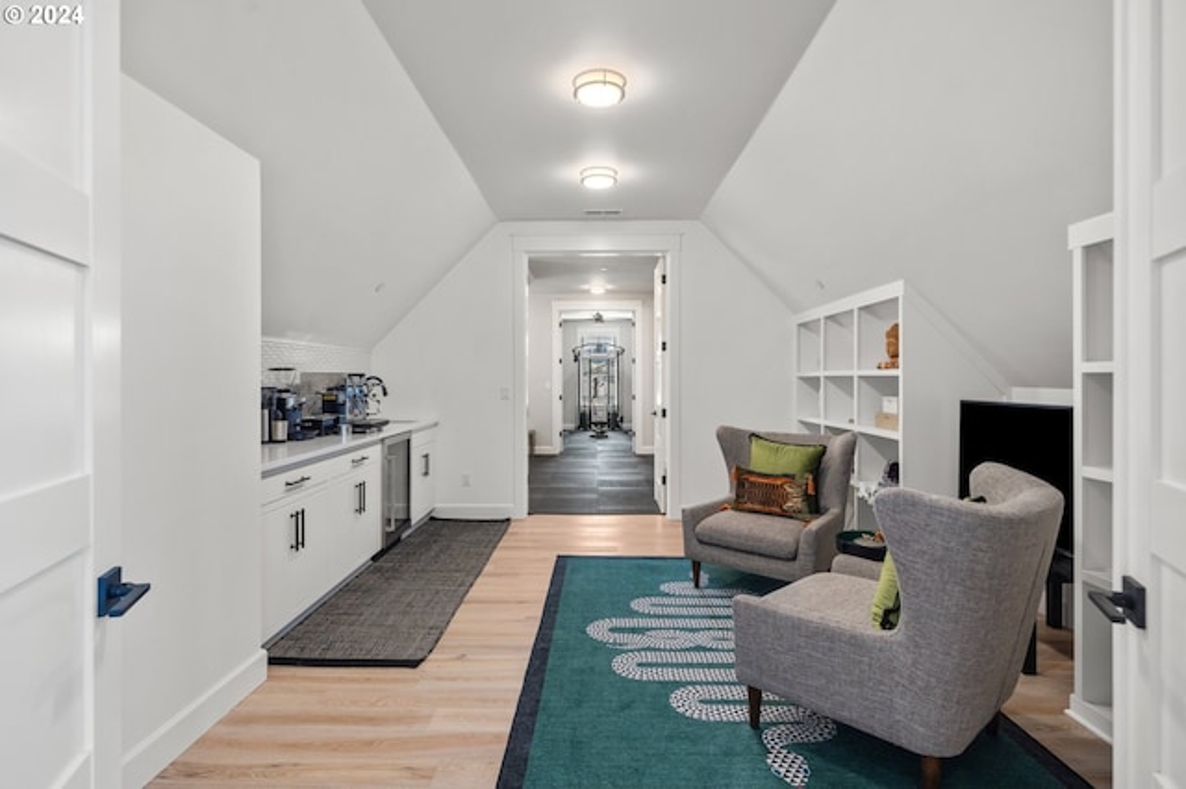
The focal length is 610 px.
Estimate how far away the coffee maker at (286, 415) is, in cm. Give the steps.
Edges: (284, 389), (284, 442)
Physical span ≈ 31.8 cm
Span in the image = 442 − 389 = 53 px
Depth = focal length × physical span ÷ span in the image = 610 × 31.8 ÷ 53 = 366.0 cm
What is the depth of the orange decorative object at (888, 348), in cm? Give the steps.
Edges: (891, 324), (889, 369)
Physical span ≈ 26.3 cm
Span in the image = √((891 − 889)² + (369 − 324)²) = 45 px
Depth = focal length × physical span ÷ span in the image = 610 × 26.3 ÷ 45 = 356.5 cm
